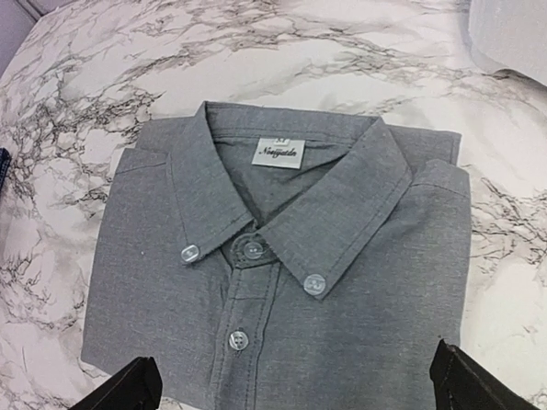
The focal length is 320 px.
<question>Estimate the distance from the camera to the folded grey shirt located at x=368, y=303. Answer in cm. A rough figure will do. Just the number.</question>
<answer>17</answer>
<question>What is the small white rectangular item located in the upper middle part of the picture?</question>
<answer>A clothing label</answer>
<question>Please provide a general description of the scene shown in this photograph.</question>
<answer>A neatly folded grey button-down shirt lies on a white surface with a dark marble pattern. Part of a white object is visible in the top right corner, and a small part of a dark object appears at the left edge. Two black gripper tips extend into view at the bottom of the image.</answer>
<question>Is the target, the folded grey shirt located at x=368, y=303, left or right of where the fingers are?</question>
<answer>right</answer>
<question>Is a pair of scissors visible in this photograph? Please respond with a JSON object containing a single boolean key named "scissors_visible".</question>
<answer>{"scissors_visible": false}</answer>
